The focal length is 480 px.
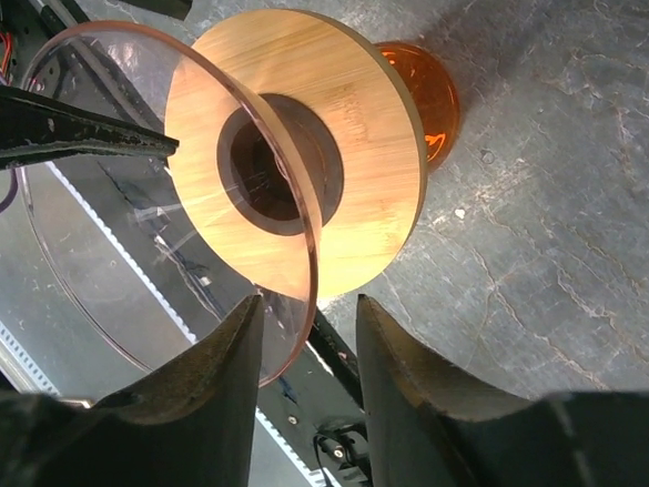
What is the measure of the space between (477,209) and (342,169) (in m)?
0.159

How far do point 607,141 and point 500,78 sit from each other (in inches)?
2.67

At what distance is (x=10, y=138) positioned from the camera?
0.106 meters

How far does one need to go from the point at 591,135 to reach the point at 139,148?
24.1 cm

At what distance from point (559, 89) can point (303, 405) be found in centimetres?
34.5

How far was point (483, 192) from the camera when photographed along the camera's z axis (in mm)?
307

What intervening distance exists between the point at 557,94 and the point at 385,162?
15.0 centimetres

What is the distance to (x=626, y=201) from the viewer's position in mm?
273

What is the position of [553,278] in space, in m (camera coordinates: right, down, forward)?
(0.147, 0.023, 0.309)

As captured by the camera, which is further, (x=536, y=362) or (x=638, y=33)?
(x=536, y=362)

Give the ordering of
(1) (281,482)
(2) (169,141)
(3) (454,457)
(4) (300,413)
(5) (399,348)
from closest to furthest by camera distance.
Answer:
(3) (454,457), (5) (399,348), (2) (169,141), (4) (300,413), (1) (281,482)

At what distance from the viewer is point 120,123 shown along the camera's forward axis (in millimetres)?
135

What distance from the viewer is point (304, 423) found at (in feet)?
1.538

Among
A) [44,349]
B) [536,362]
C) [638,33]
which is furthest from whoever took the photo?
[44,349]

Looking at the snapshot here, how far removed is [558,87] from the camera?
265 mm

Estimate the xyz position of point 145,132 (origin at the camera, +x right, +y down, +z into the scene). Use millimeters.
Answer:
(-55, -34, 146)

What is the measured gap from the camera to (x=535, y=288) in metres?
0.317

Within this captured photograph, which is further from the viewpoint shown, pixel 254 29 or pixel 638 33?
pixel 638 33

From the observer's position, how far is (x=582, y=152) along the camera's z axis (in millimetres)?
272

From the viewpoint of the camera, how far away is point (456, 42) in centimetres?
27.8

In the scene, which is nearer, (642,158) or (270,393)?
(642,158)

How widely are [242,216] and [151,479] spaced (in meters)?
0.167

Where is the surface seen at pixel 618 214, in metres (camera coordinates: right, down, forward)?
(0.169, -0.017, 0.277)
